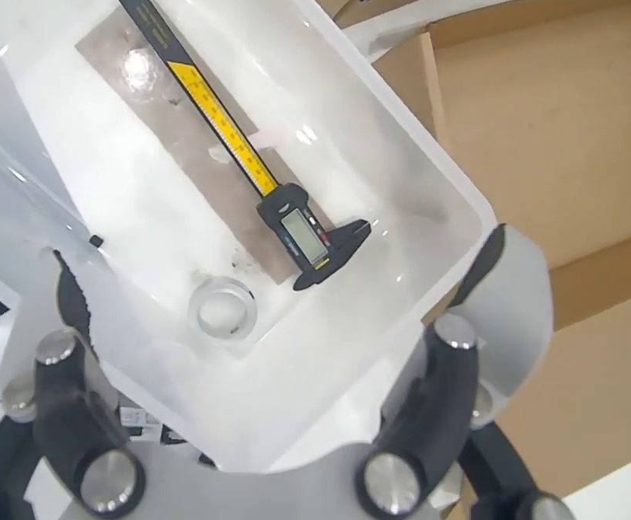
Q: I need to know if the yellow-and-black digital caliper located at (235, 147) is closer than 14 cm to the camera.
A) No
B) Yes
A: A
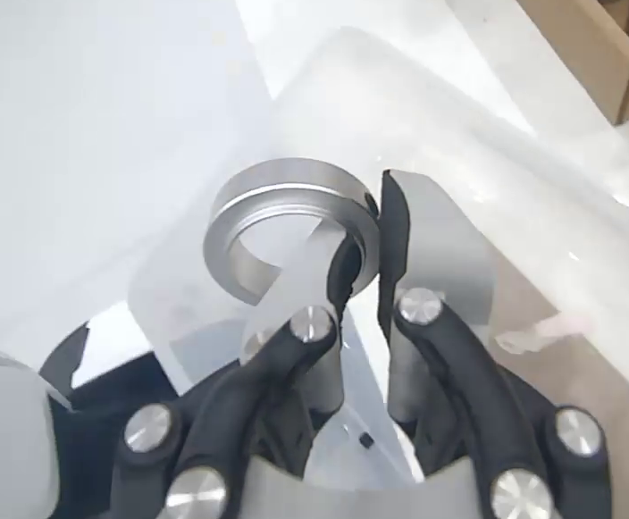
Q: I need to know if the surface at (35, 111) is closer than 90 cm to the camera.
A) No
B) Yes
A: A
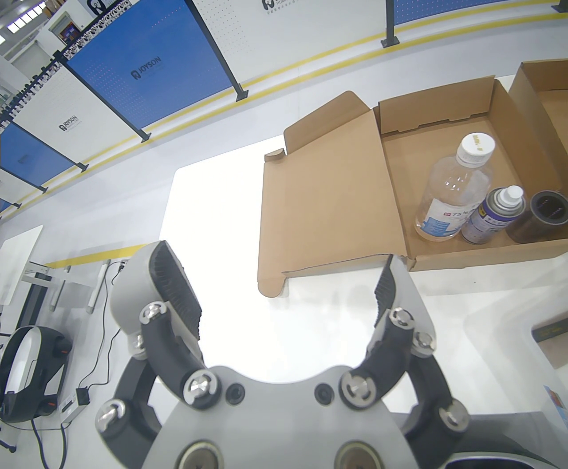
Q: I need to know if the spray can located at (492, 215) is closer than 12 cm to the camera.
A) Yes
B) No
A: B
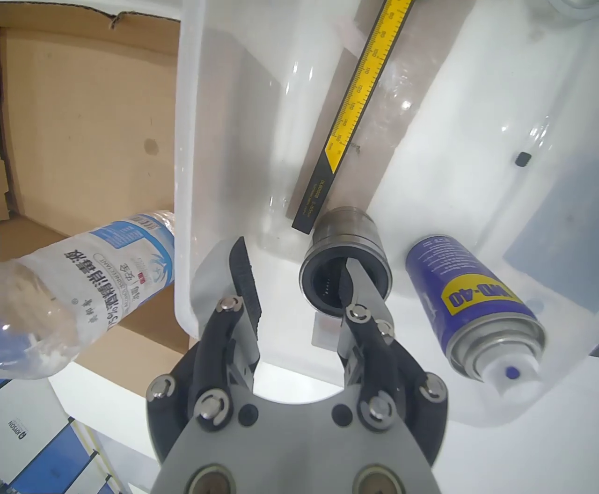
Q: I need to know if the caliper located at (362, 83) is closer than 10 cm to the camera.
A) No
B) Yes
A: A
